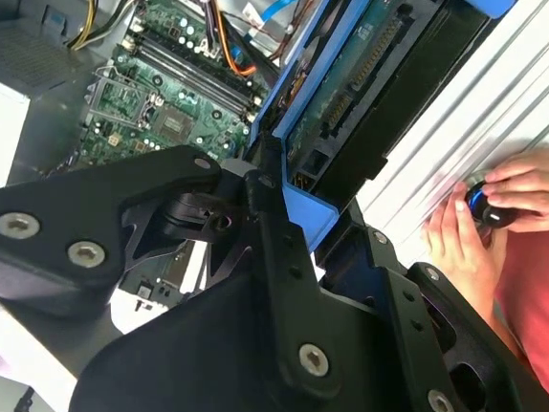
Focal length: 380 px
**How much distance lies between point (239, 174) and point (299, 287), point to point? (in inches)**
2.1 inches.

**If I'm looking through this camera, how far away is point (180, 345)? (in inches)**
2.5 inches.

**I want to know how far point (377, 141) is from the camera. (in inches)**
4.6 inches.

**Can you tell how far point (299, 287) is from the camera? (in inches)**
3.0 inches.

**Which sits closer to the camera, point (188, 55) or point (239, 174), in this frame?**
Point (239, 174).

